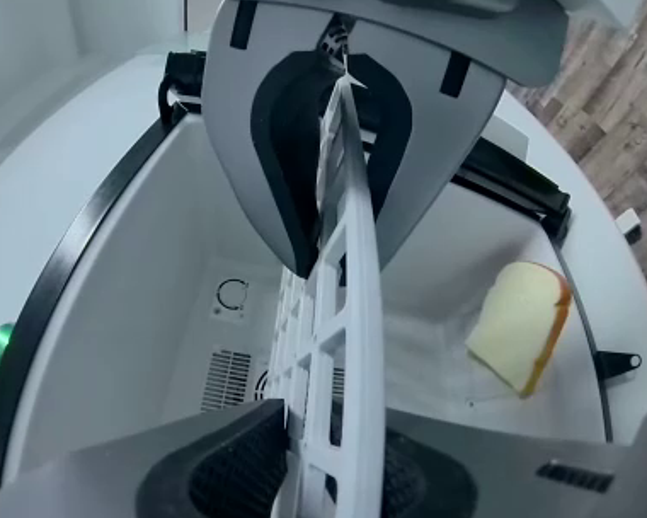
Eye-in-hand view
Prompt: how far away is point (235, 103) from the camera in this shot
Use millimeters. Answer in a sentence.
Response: The range from the camera to point (235, 103) is 74 millimeters.

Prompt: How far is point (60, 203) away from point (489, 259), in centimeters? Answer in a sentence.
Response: Going straight from point (60, 203) to point (489, 259) covers 119.7 centimeters.

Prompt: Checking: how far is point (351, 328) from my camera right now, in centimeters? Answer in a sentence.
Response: Along the camera's viewing axis, point (351, 328) is 7.7 centimeters out.

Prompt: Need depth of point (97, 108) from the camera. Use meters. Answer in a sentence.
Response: Point (97, 108) is at a depth of 0.936 meters.

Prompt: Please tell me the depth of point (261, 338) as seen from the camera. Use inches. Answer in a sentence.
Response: From the viewpoint of this photo, point (261, 338) is 12.2 inches away.

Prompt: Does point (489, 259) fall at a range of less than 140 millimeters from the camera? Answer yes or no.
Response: No.

